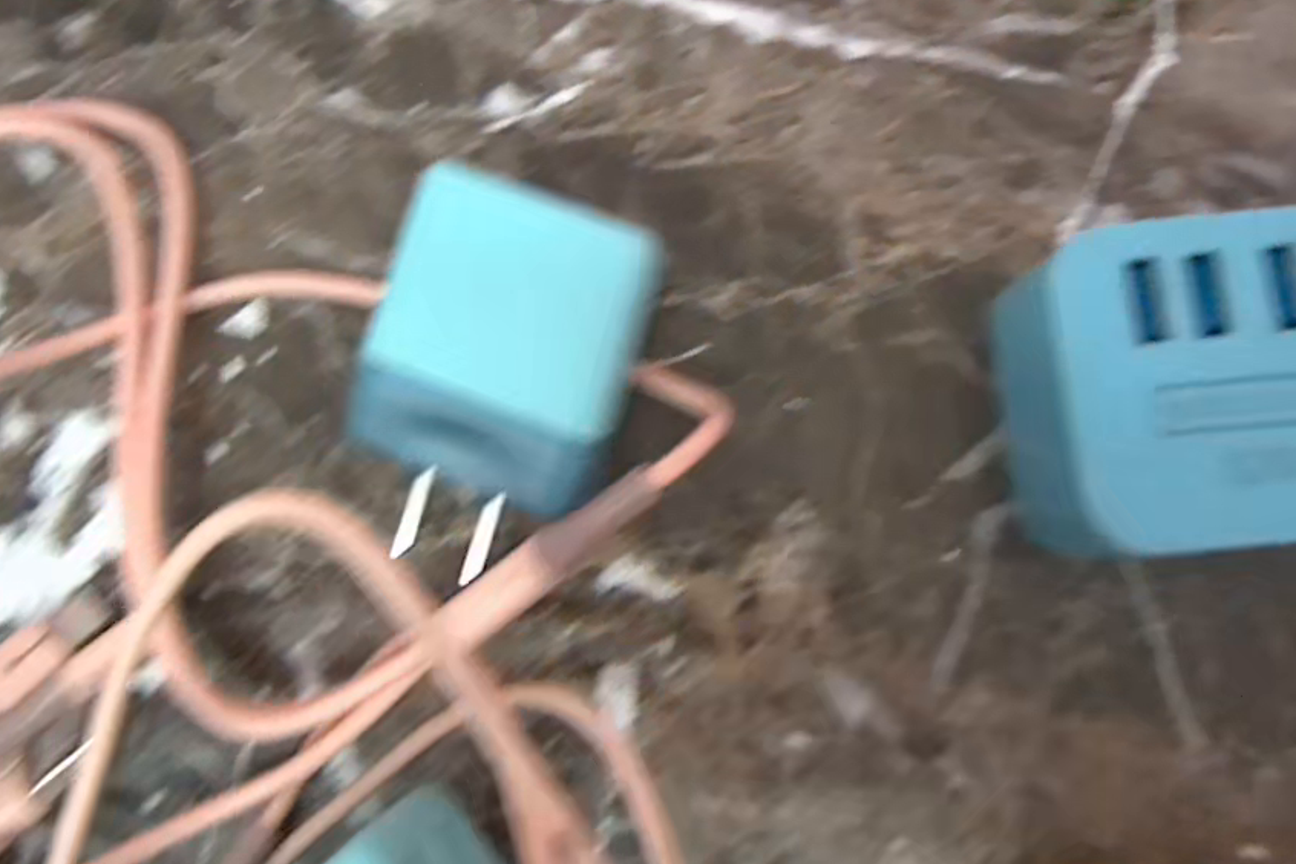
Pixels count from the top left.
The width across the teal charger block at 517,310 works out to 1.6 inches.
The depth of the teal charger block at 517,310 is 6.4 inches.
